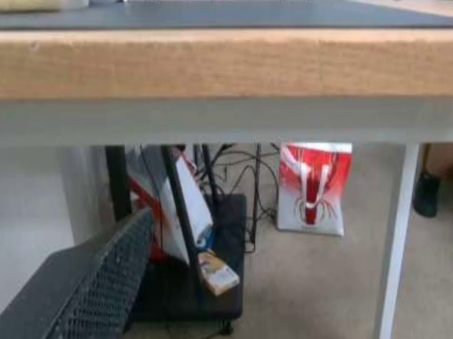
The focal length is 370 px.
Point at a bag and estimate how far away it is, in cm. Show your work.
Pixel: (314, 167)
Endpoints: (279, 183), (342, 189)
Span in the image = √((342 − 279)² + (189 − 183)²) = 63 px
True span ≈ 26.2 cm
Distance = focal length × true span / span in the image = 370 × 26.2 / 63 = 153.9 cm
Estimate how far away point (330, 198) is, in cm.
152.4
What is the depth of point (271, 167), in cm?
207.3
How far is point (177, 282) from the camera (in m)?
1.190
